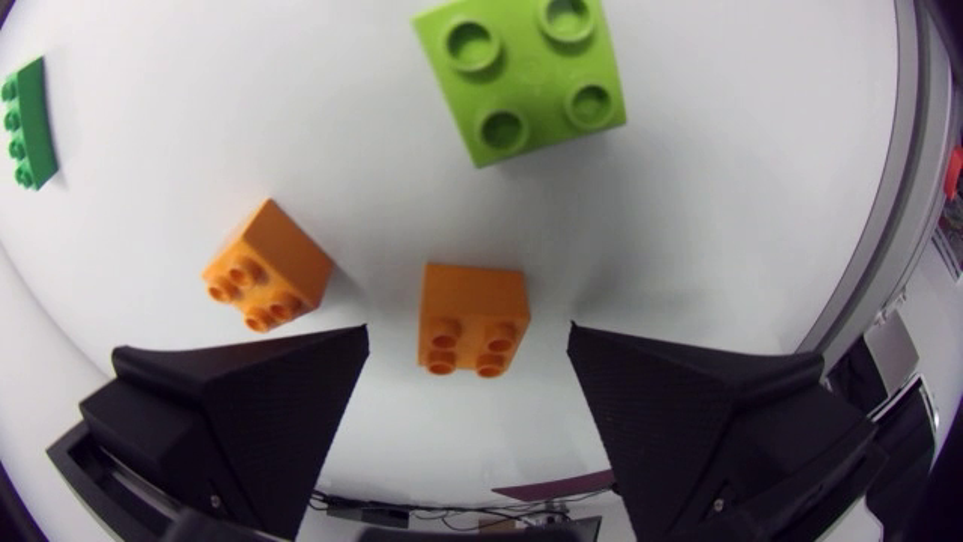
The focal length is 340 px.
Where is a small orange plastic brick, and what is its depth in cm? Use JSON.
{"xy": [474, 318], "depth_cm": 9.3}
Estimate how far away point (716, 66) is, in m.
0.06
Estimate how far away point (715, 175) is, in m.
0.08
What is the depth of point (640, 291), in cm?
11.4
